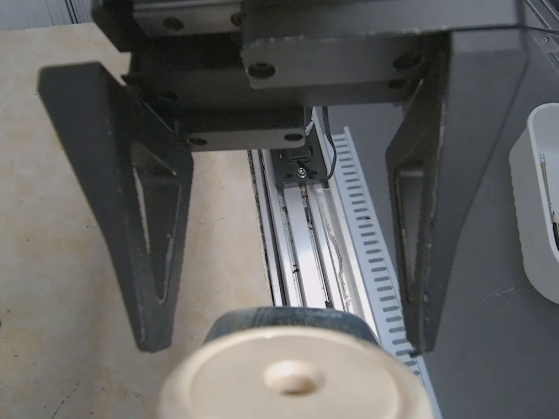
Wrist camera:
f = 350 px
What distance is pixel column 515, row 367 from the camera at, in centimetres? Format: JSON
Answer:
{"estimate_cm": 35.1}
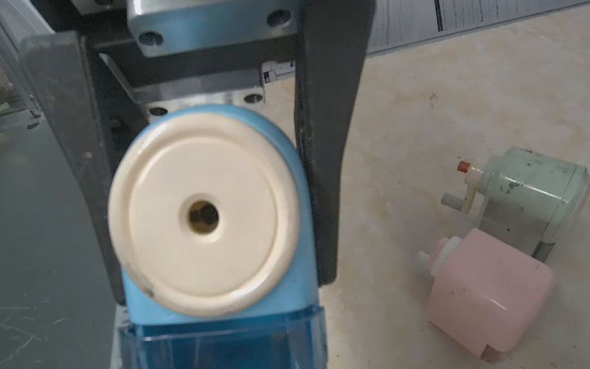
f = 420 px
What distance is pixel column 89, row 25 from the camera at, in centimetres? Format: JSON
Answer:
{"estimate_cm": 12.4}
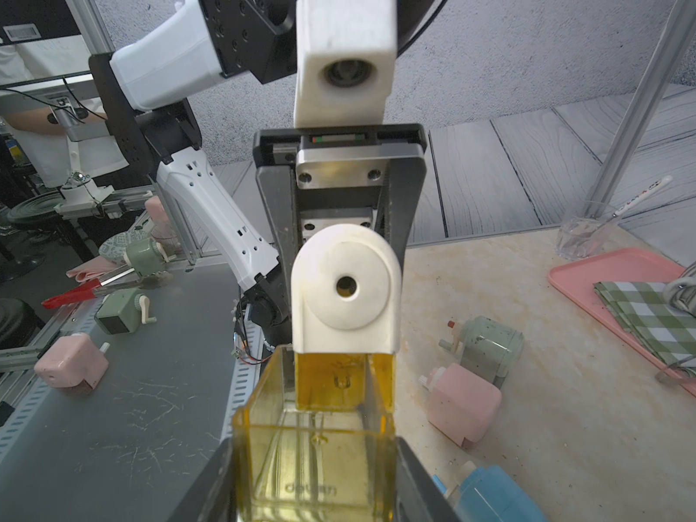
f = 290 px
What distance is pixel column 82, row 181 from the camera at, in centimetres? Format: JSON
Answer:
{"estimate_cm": 94.4}
